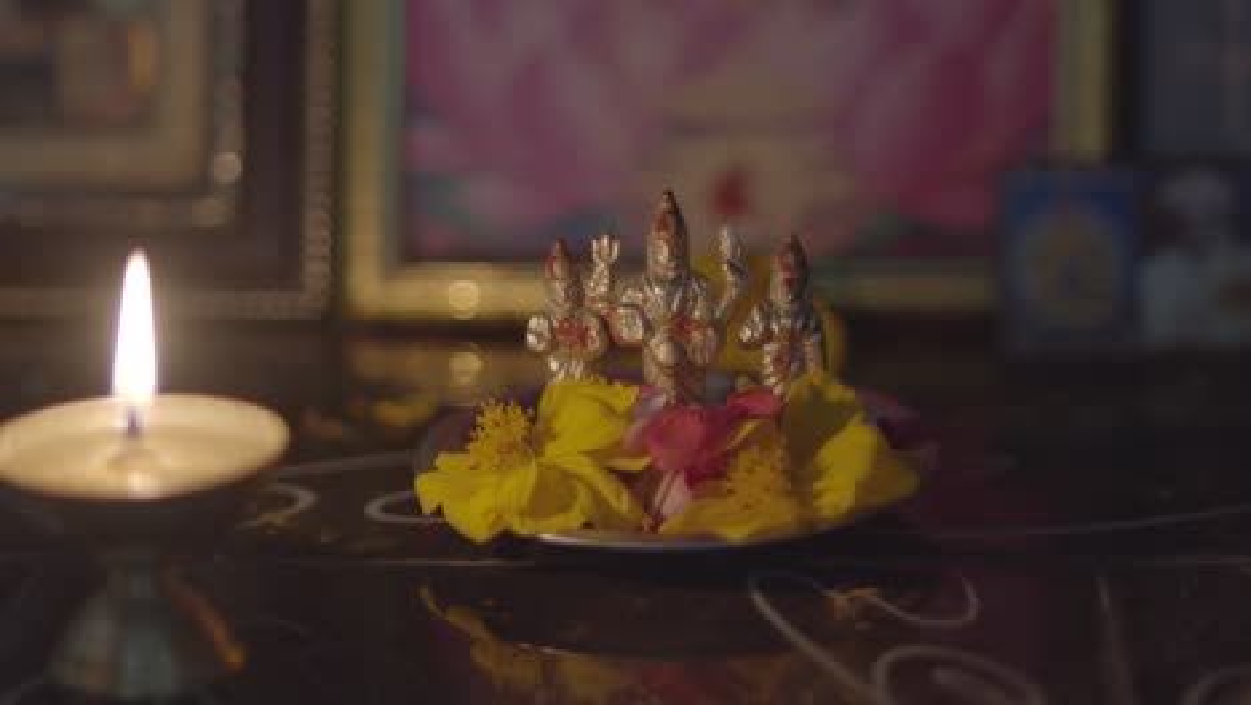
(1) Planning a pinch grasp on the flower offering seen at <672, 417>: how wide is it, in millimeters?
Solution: 108 millimeters.
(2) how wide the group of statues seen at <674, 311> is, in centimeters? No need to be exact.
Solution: 7 centimeters.
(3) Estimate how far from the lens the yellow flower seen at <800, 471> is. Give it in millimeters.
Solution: 629 millimeters.
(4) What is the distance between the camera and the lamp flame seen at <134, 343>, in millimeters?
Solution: 590 millimeters.
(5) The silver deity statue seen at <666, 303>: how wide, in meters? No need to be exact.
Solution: 0.04 meters.
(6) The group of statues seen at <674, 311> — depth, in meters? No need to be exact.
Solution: 0.65 meters.
